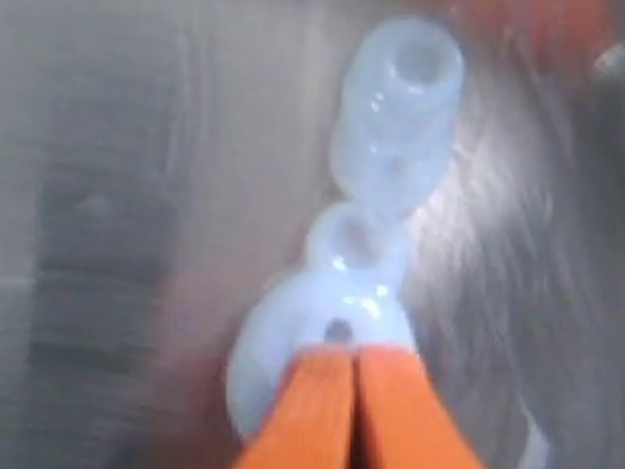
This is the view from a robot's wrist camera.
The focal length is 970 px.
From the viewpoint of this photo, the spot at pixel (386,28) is 13.0 centimeters away.
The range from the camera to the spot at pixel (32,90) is 12.4 centimeters.
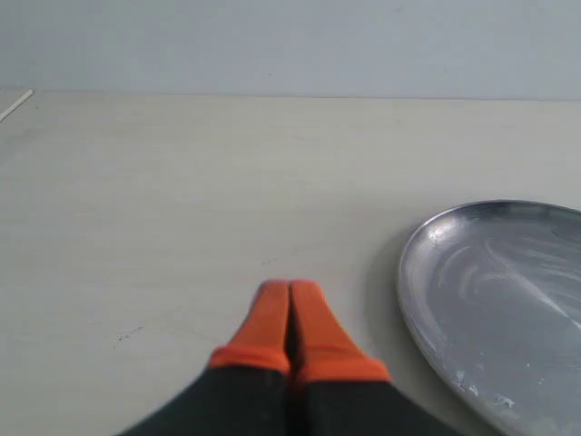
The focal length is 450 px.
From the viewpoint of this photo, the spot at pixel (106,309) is 33.7 centimeters away.
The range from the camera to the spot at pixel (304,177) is 48.8 centimeters.
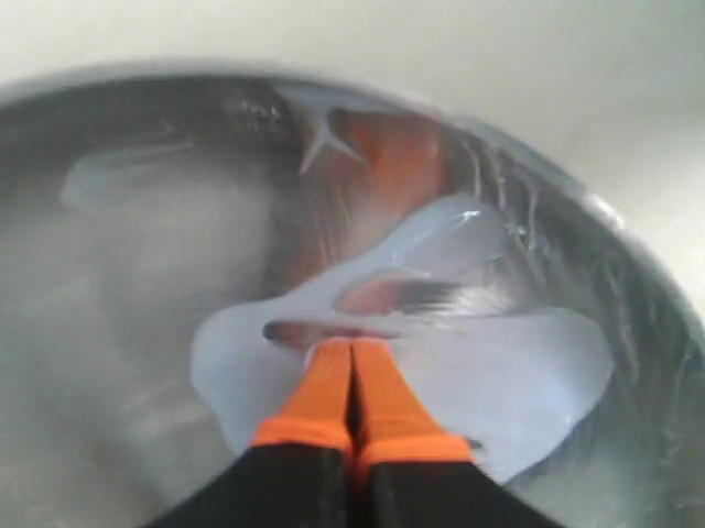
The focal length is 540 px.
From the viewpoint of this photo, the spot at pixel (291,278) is 12.6 centimeters away.
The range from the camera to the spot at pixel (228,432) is 13.3 centimeters.
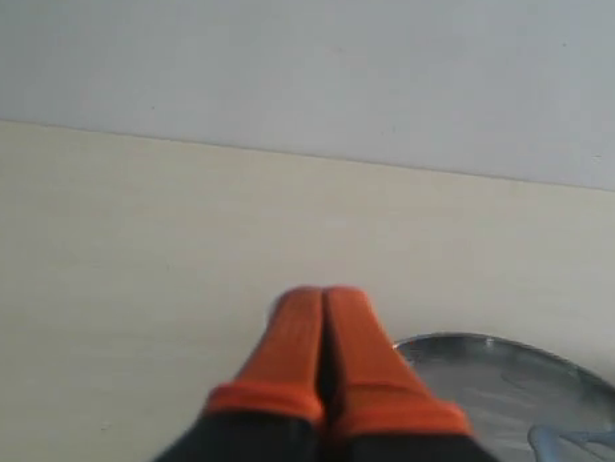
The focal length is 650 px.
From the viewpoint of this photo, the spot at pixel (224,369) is 43.2 centimeters away.
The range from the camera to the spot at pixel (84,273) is 48.3 centimeters.
